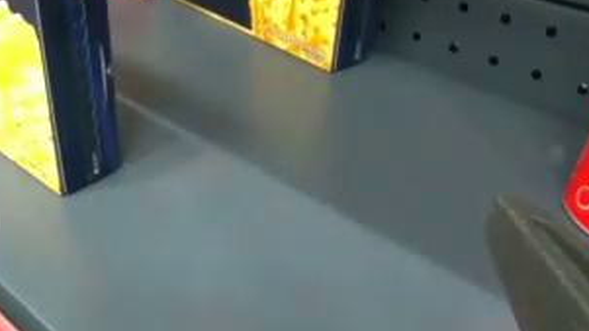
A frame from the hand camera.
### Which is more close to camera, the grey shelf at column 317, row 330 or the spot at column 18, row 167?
the grey shelf at column 317, row 330

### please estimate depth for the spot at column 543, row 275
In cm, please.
10.9 cm

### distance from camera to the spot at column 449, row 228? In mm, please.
274 mm

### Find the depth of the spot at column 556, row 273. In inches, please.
4.1 in

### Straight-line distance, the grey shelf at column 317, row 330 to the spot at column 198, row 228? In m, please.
0.069 m

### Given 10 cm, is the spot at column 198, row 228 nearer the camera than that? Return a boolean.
false

